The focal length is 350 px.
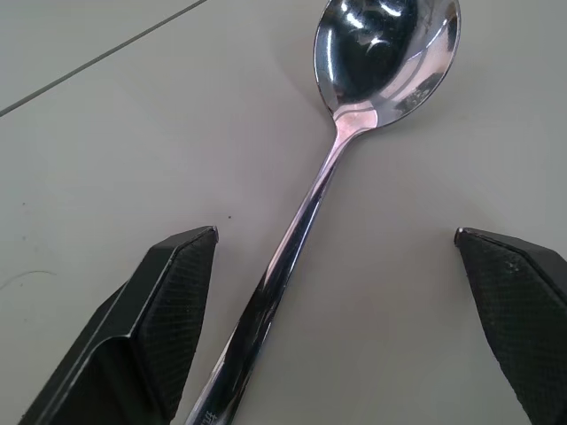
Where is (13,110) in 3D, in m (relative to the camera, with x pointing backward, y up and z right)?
(-0.133, 0.040, -0.102)

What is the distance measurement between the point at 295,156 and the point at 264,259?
3.6 centimetres

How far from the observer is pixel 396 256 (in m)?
0.101

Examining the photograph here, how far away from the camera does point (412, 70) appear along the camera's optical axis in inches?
4.24

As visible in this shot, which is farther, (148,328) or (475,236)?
(475,236)

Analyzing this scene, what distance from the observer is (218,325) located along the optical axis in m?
0.093

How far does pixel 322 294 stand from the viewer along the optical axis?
0.097m

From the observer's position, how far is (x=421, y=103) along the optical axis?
106mm

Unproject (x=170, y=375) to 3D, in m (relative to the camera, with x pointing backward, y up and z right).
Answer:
(-0.066, -0.031, -0.021)

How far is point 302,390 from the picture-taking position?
0.088 m

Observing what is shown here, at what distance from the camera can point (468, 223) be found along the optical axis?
0.341ft

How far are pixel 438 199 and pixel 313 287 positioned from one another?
0.047 m

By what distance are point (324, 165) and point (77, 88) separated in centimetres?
10.2

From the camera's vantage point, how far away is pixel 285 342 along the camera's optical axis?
92mm

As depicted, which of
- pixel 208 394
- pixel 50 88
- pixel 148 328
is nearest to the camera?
pixel 148 328

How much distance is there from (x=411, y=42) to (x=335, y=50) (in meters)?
0.024

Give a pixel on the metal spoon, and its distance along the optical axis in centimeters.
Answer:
[354,125], 11.1 centimeters

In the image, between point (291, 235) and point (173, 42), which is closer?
point (291, 235)
